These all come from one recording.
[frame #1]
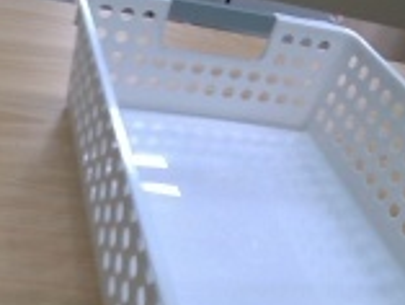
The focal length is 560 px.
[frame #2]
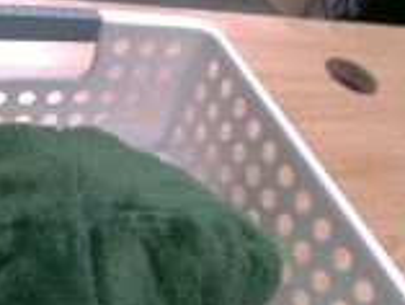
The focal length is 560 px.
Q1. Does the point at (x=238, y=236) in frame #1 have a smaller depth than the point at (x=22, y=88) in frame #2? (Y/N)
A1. N

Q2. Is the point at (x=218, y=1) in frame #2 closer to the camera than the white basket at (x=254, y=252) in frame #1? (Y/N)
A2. N

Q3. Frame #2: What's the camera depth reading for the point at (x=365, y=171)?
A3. 40.7 cm

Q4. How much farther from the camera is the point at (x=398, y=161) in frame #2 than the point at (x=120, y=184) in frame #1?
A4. 19.5 cm

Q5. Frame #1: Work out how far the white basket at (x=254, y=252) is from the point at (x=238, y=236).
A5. 1.3 cm

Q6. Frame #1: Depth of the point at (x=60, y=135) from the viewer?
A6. 35.6 cm

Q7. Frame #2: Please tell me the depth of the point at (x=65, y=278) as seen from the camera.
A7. 17.6 cm

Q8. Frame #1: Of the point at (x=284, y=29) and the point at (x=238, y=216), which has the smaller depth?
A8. the point at (x=238, y=216)

